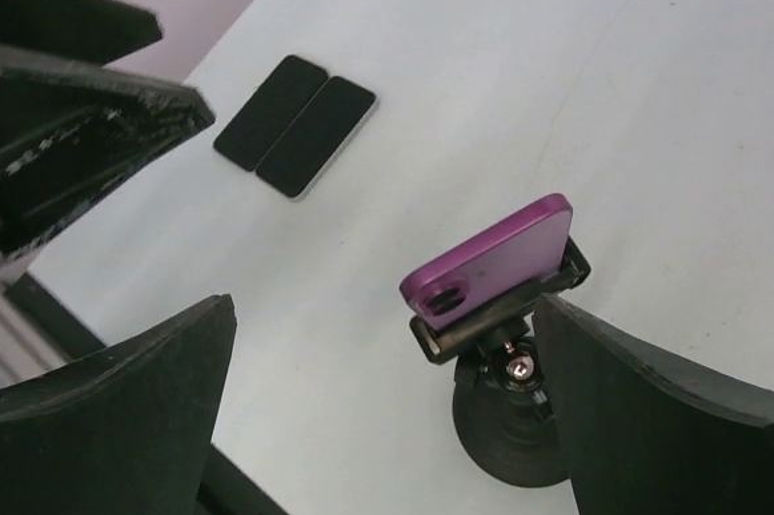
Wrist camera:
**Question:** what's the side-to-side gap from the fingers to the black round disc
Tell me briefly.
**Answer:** 0.089 metres to the right, approximately.

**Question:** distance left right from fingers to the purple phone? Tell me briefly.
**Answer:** Close to 0.055 metres to the right.

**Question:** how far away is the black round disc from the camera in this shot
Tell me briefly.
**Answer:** 0.389 metres.

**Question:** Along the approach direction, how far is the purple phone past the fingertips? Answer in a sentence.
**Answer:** That'd be 0.051 metres.

